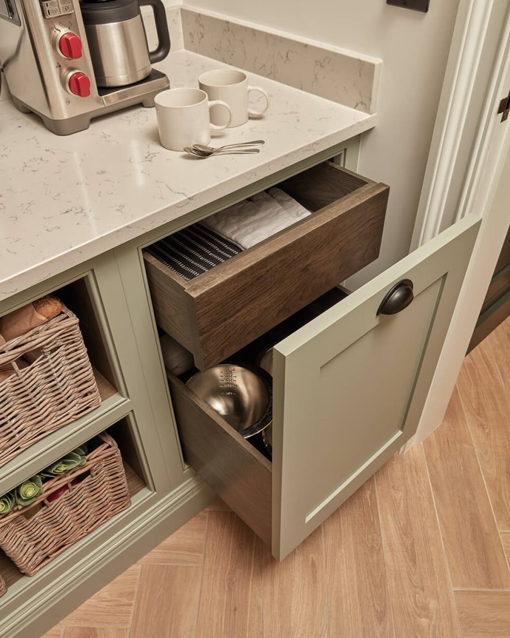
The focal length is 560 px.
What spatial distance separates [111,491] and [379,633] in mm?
612

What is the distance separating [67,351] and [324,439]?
0.43m

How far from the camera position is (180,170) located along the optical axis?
0.89 metres

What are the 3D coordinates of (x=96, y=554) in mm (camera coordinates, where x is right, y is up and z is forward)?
(-327, -485, 1153)

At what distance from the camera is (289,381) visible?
0.72 m

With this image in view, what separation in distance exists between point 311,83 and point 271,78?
4.3 inches

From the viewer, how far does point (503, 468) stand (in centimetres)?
141

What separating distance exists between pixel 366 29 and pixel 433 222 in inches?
14.0

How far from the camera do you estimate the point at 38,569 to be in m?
1.06

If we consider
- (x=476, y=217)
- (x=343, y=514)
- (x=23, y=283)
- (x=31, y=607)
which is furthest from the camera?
(x=343, y=514)

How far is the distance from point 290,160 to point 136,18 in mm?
363

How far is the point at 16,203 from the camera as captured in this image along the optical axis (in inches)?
32.6

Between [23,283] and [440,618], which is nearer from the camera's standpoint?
[23,283]

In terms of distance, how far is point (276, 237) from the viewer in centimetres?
85

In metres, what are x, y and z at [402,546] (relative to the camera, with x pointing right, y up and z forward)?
(0.33, -0.51, 1.27)

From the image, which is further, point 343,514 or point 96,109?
point 343,514

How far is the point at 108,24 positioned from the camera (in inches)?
36.9

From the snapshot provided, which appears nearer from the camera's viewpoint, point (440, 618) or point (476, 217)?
point (476, 217)

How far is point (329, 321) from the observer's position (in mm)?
721

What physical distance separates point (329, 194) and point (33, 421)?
2.20 feet

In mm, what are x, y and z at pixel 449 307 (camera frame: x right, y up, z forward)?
(351, 20, 1011)

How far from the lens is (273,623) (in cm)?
116

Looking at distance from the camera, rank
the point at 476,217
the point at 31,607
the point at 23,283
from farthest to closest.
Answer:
the point at 31,607
the point at 476,217
the point at 23,283
